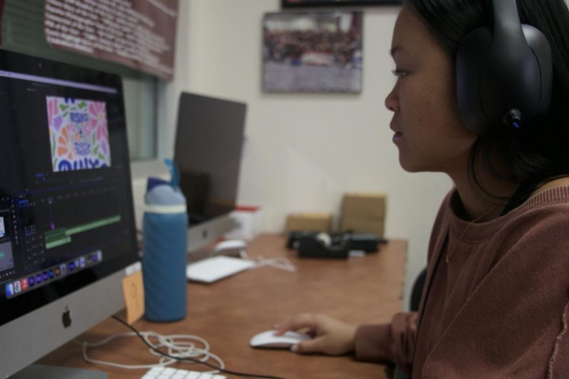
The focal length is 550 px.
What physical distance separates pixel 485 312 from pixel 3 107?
0.66 m

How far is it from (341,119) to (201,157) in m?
0.79

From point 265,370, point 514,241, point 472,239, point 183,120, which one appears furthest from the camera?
point 183,120

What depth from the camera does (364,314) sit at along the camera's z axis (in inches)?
49.2

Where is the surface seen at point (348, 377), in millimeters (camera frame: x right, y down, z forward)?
(106, 315, 932)

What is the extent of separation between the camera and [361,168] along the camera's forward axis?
221cm

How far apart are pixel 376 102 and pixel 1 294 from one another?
5.60ft

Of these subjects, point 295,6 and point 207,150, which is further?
point 295,6

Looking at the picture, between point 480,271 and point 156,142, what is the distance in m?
1.75

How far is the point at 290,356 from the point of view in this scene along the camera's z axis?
101 cm

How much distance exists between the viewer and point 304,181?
226cm

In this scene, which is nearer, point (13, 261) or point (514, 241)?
point (514, 241)

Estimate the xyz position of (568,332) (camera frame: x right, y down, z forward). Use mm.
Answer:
(264, 133, 526)

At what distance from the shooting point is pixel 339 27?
2158mm

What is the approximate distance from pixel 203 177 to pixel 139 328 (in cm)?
61

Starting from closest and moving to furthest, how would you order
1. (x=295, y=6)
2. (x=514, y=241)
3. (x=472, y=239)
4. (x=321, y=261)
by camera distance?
(x=514, y=241), (x=472, y=239), (x=321, y=261), (x=295, y=6)

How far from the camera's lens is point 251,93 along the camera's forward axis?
2.26 m

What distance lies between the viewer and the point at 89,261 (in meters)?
0.92

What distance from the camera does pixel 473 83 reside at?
67 cm

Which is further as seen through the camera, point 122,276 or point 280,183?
point 280,183

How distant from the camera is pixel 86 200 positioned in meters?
0.92

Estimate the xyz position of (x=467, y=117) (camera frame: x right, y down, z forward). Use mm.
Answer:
(229, -91, 701)

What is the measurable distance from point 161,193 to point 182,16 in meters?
1.29
